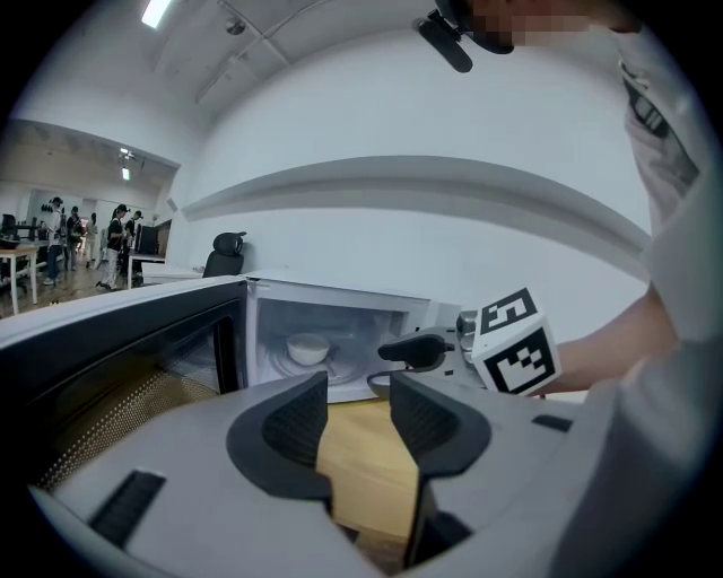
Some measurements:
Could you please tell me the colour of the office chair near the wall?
Black
how far away is the bowl near (307, 348) from the camera in this shot
Answer in mm. Format: JSON
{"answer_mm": 369}
Depth reading at the surface at (312, 285), in mm? Format: JSON
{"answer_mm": 261}
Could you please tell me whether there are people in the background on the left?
Yes, several people are standing in the background on the left.
Measure the straight-line distance from the bowl near (307, 348) to the surface at (343, 296). Answer in mm. Format: JSON
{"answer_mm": 178}
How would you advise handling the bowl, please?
Grip the rim gently and keep it level.
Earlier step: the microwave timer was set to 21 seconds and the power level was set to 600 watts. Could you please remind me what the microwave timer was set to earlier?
The microwave timer was set to 21 seconds.
